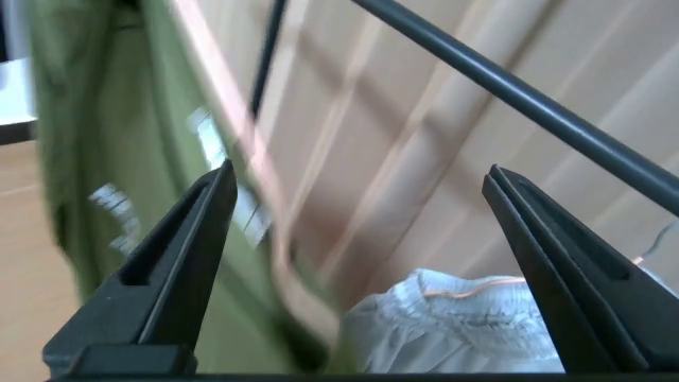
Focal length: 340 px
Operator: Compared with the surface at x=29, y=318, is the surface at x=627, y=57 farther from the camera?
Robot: No.
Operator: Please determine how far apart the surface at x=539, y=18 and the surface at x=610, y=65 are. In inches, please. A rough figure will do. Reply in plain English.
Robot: The distance is about 3 in.
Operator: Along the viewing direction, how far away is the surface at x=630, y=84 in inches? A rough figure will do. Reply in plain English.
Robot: Somewhere near 14 in.
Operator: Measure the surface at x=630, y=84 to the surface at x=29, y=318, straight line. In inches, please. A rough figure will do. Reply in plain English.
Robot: My estimate is 56 in.
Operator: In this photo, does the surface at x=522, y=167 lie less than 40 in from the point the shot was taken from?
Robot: Yes.
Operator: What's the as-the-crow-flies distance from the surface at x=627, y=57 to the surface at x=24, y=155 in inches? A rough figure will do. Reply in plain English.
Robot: I'd say 72 in.
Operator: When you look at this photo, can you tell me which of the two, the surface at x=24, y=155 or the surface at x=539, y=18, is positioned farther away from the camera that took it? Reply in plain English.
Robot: The surface at x=24, y=155 sits farther back.
